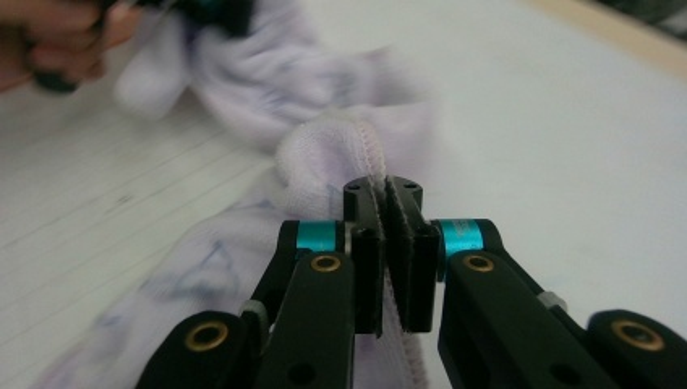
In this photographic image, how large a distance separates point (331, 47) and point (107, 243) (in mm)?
207

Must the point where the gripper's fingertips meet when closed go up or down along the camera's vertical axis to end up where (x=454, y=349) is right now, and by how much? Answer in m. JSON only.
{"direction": "down", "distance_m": 0.023}

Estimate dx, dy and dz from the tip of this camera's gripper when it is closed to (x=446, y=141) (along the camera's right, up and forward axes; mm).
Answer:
(56, 42, 107)

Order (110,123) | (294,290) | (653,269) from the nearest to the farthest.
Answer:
(294,290) < (653,269) < (110,123)

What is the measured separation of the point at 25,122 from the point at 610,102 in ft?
1.344

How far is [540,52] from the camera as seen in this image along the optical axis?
0.258 metres

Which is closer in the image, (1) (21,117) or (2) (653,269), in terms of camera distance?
(2) (653,269)

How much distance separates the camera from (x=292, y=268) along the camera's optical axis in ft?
0.254

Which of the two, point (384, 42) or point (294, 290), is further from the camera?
point (384, 42)

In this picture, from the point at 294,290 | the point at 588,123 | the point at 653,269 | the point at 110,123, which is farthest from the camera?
the point at 110,123

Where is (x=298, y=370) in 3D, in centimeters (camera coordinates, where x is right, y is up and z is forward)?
(-0.6, -2.4, 4.8)

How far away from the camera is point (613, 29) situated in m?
0.287

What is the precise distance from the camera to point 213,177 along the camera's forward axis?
21.8 cm

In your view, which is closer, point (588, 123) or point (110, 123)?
point (588, 123)

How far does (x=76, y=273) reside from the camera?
190mm

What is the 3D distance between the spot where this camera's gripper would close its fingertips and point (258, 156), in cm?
13.2

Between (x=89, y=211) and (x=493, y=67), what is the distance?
28.4cm

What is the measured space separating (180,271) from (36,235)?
108 mm

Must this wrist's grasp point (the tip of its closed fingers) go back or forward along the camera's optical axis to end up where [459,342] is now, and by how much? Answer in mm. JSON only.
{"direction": "back", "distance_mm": 44}

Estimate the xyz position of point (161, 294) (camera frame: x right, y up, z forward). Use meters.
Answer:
(-0.086, -0.047, 0.166)

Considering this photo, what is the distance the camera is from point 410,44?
0.273 meters

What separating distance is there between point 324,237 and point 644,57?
0.984ft

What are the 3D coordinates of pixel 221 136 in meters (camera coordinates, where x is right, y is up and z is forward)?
(-0.081, 0.039, 0.235)

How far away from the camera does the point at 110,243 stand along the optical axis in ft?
0.649

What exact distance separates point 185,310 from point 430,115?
0.176 metres

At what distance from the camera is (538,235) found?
0.598 ft

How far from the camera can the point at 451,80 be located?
0.815 feet
